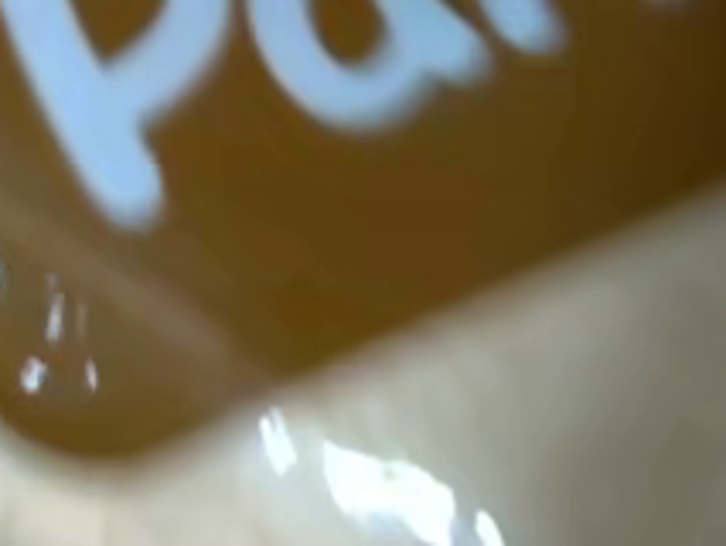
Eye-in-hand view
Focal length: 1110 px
- How far is the point at (x=121, y=469) from me, looking through this camera, in millimeters?
= 106
- distance from camera to the point at (x=540, y=295), in millimeters?
= 103
- The point at (x=110, y=472) is how far from the camera, in millimeters?
= 106
- How far away from the viewer does the point at (x=335, y=404) sit, in millimeters?
= 106
